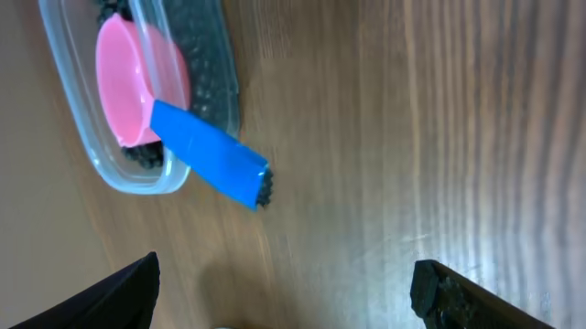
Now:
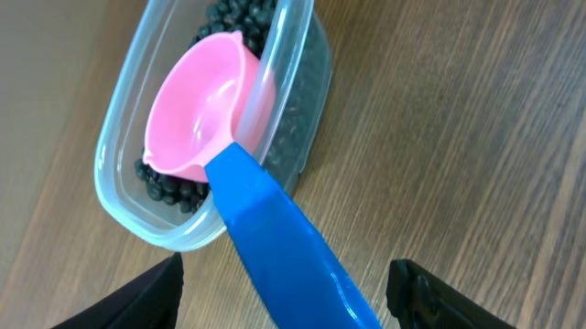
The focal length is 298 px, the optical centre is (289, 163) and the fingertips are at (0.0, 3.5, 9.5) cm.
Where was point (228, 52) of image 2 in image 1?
[121, 32]
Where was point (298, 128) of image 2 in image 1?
[211, 61]
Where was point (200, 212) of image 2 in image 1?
[165, 160]
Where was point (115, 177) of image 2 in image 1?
[114, 166]
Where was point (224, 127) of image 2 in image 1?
[145, 92]
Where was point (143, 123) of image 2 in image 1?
[107, 119]
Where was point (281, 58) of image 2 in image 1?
[148, 5]
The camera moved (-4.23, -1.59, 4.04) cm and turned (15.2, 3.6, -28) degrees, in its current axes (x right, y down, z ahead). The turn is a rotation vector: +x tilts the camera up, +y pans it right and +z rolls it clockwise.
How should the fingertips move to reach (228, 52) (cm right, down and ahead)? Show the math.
In image 1: (121, 32)
Lens distortion: small
Without the rotation = (121, 32) rotated by (-15.2, -3.6, 28) degrees = (174, 52)
Shift in x = 174 - 228 = -54 px
Pixels from centre = 174 - 289 = -115 px
Depth = (focal length * move right - pixels from centre * move ahead) / shift = (298 * (-4.23) - (-115) * 4.04) / (-54) = (-1260.54 - (-464.6)) / (-54) = -795.94 / (-54) = 14.7 cm
Right of the camera = (x - centre x) * depth / focal length = (228 - 289) * 14.7 / 298 = -3.0 cm
Down from the camera = (y - centre y) * depth / focal length = (52 - 163) * 14.7 / 298 = -5.5 cm
Offset = (right, down, depth) - fingertips = (-3.0, -5.5, 14.7) - (0.0, 3.5, 9.5) = (-3.0, -9.0, 5.2) cm
Between the fingers? no
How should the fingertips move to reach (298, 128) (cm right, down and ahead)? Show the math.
In image 1: (211, 61)
Lens distortion: small
Without the rotation = (211, 61) rotated by (-15.2, -3.6, 28) degrees = (233, 113)
Shift in x = 233 - 298 = -65 px
Pixels from centre = 233 - 289 = -56 px
Depth = (focal length * move right - pixels from centre * move ahead) / shift = (298 * (-4.23) - (-56) * 4.04) / (-65) = (-1260.54 - (-226.24)) / (-65) = -1034.3 / (-65) = 15.9 cm
Right of the camera = (x - centre x) * depth / focal length = (298 - 289) * 15.9 / 298 = 0.5 cm
Down from the camera = (y - centre y) * depth / focal length = (128 - 163) * 15.9 / 298 = -1.9 cm
Offset = (right, down, depth) - fingertips = (0.5, -1.9, 15.9) - (0.0, 3.5, 9.5) = (0.5, -5.4, 6.4) cm
Between the fingers? no
